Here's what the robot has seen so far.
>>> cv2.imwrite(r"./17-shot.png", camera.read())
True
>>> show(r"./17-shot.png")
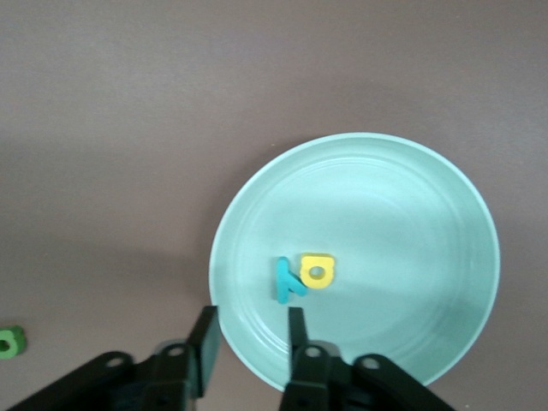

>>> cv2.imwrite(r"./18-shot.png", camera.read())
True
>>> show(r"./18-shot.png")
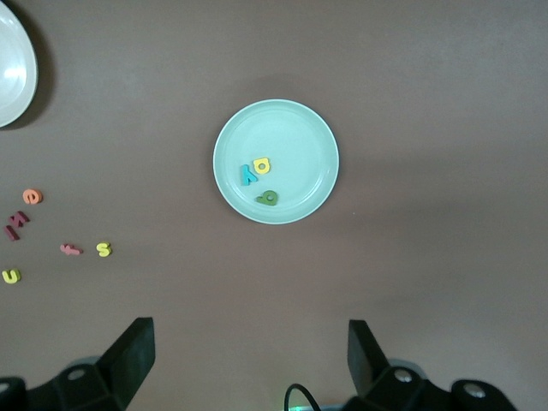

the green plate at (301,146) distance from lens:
535 mm
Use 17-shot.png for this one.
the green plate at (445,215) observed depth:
232 mm
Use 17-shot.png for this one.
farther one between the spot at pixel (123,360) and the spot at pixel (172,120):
the spot at pixel (172,120)
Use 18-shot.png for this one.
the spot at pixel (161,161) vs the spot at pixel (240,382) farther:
the spot at pixel (240,382)
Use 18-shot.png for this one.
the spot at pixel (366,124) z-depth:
533 mm
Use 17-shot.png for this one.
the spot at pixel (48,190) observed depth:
243 mm
